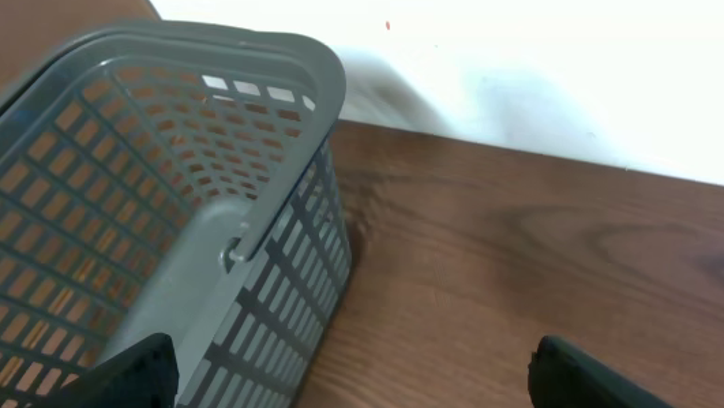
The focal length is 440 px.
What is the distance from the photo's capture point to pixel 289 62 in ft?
1.040

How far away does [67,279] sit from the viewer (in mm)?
421

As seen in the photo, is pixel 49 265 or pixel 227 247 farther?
pixel 49 265

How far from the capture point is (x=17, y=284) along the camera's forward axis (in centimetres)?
38.1

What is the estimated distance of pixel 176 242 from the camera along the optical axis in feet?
1.808

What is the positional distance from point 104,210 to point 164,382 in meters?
0.418

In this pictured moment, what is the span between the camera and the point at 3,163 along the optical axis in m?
0.340

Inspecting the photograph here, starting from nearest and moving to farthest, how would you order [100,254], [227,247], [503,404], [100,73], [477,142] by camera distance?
[227,247] < [100,73] < [503,404] < [100,254] < [477,142]

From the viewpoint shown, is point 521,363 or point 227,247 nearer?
point 227,247

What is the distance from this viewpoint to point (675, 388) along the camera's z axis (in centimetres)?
40.1

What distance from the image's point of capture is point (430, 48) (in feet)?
1.618

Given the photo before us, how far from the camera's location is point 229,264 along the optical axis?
0.239 metres

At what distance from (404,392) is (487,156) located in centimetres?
30.5

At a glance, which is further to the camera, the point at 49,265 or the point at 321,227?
the point at 49,265

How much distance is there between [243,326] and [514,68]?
0.378 metres

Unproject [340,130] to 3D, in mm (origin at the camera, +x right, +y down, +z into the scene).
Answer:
(-32, -107, 646)

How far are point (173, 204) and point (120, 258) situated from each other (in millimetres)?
90

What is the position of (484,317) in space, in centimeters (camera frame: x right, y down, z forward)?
(12.8, 11.8, 46.7)

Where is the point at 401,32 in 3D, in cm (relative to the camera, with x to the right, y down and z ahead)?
(4.3, -19.0, 49.0)

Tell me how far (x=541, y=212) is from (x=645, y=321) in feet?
0.490

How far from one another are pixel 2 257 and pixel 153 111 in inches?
7.51

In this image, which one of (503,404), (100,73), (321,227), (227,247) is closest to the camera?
(227,247)

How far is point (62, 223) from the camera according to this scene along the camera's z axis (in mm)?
404
